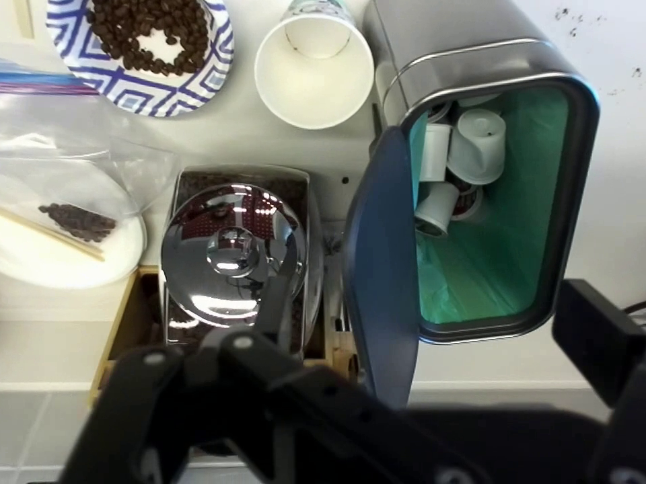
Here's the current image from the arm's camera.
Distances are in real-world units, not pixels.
Between the spot at (204, 302) and the spot at (130, 126), the distance is 7.7 inches.
The spot at (208, 142) appears at a camera distance of 20.8 inches.
From where the picture was taken, the spot at (130, 126) is about 19.0 inches away.
The z-distance from the camera to the spot at (108, 232) is 23.8 inches.
A string stretched from the spot at (208, 142) to the spot at (313, 102) would measure 6.2 inches.
